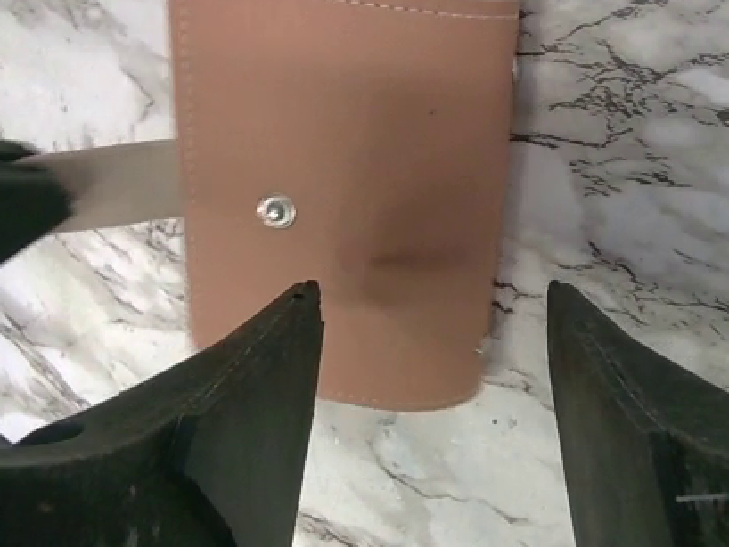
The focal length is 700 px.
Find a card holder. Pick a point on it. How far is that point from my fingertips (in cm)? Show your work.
Where the fingertips would meet: pixel (432, 301), depth ~ 14.9 cm
Card holder: pixel (344, 106), depth ~ 15.0 cm
Ahead = object depth - fingertip depth = 15.0 - 14.9 = 0.1 cm
Right of the fingertips ~ -1.9 cm
Down from the fingertips ~ -4.2 cm
Straight-line distance = sqrt(ahead**2 + right**2 + down**2) = sqrt(0.1**2 + (-1.9)**2 + (-4.2)**2) = 4.6 cm
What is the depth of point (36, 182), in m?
0.154
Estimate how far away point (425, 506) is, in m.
0.230
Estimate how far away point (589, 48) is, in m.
0.150
